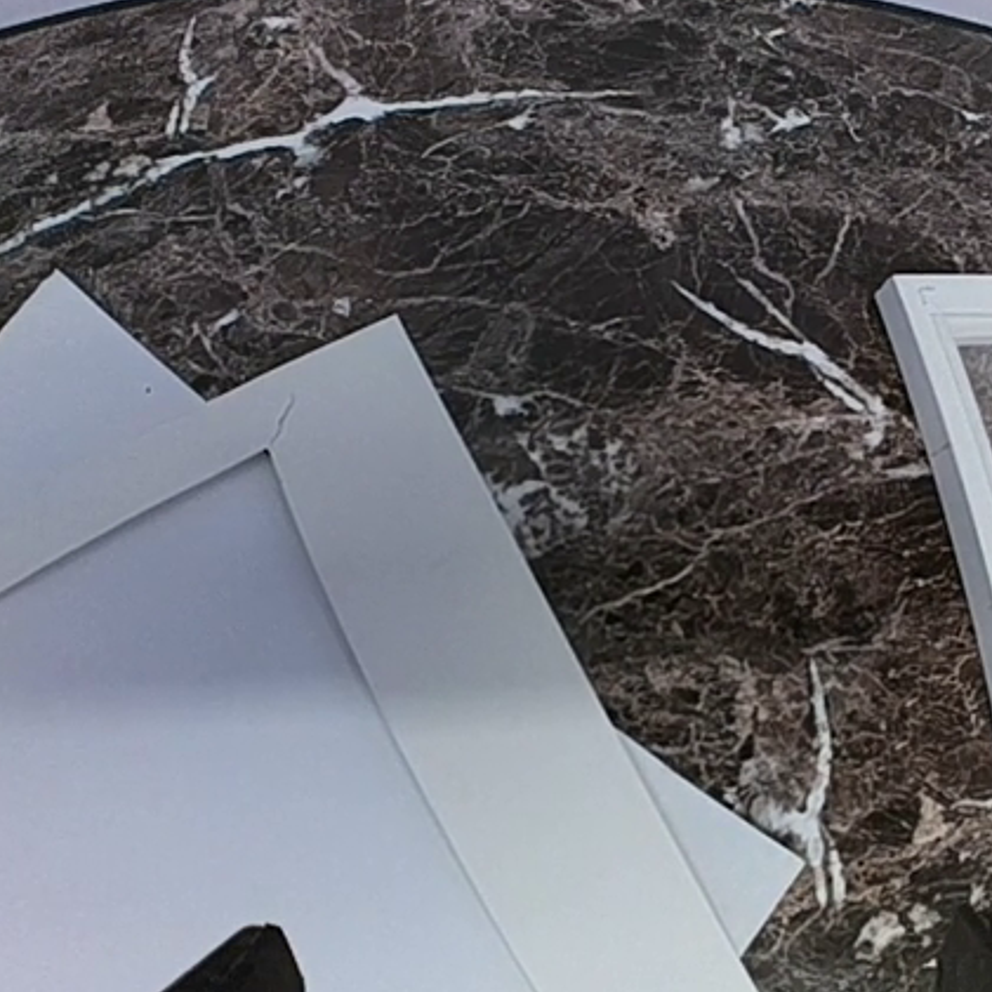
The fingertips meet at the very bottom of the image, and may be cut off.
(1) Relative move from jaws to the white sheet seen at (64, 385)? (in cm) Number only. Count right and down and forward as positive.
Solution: [-17.0, -4.8, 14.9]
